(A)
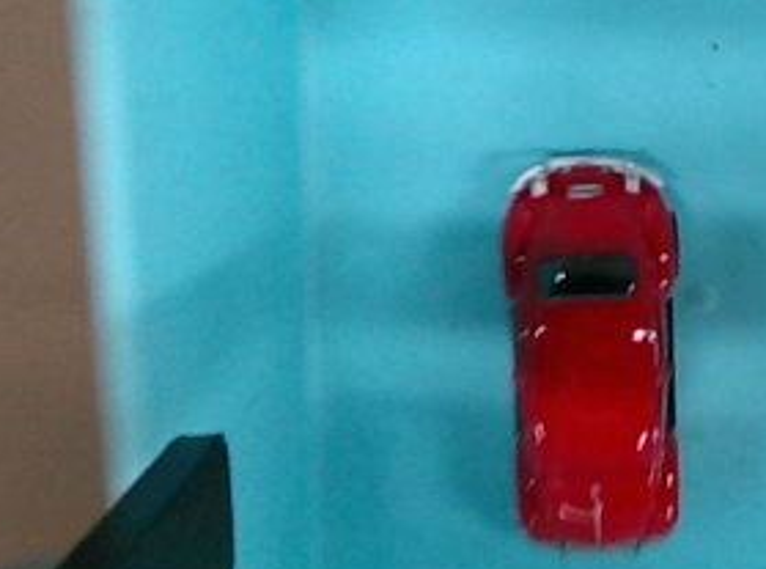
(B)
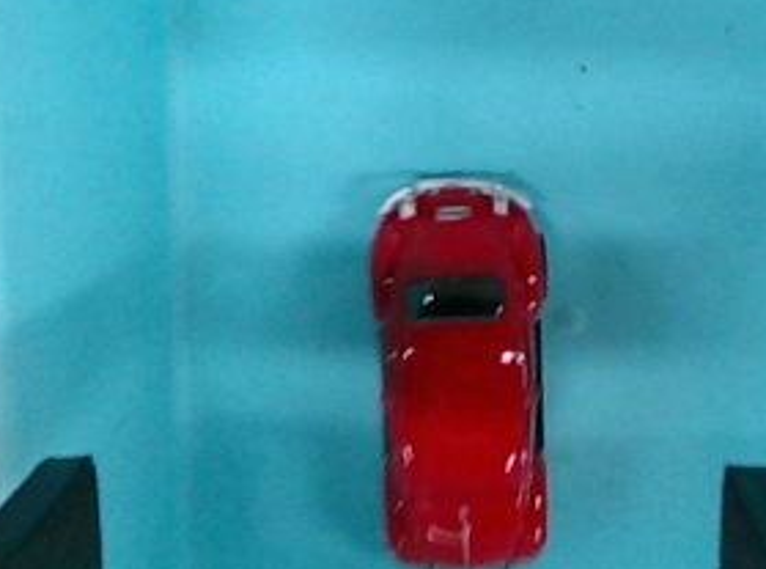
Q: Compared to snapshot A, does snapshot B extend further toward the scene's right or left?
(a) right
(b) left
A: (a)
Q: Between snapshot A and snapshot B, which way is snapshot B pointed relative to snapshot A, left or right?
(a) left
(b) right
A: (b)
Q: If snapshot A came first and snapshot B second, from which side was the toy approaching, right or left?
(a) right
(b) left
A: (a)
